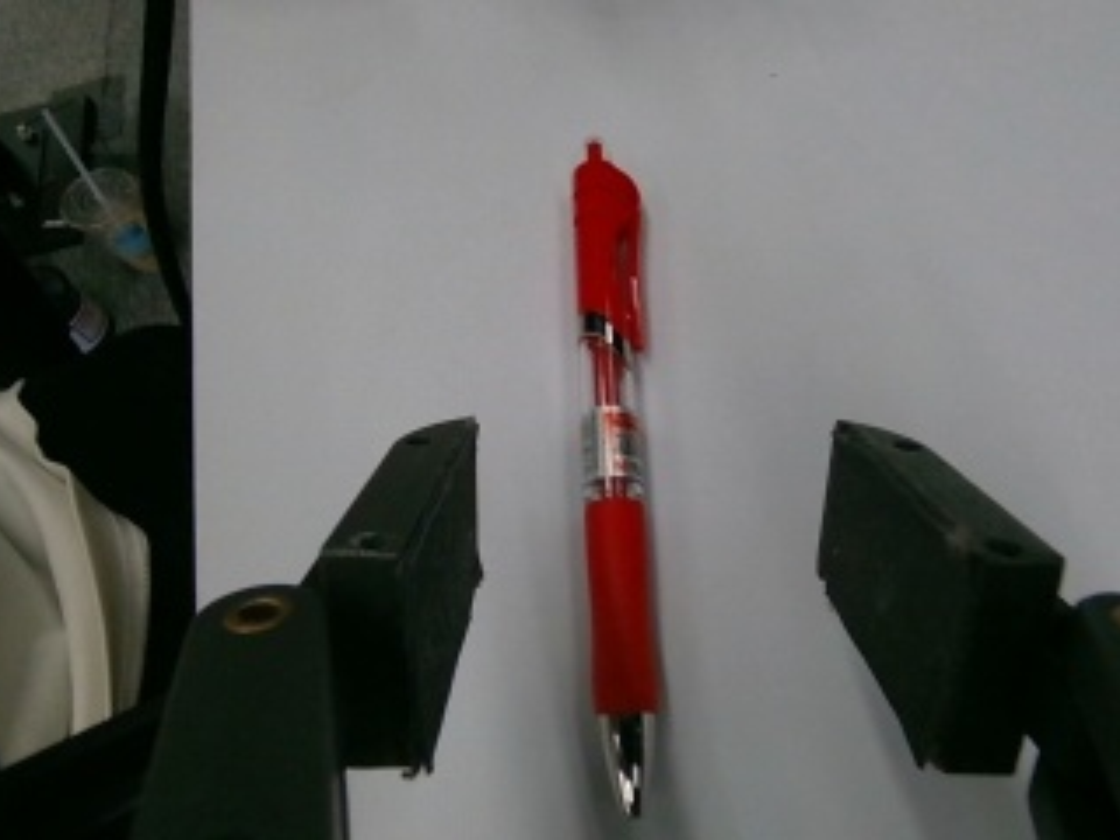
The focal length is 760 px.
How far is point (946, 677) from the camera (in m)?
0.072
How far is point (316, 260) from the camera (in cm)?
19.2
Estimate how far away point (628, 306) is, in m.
0.170
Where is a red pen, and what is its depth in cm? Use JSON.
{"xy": [607, 194], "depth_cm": 18.0}
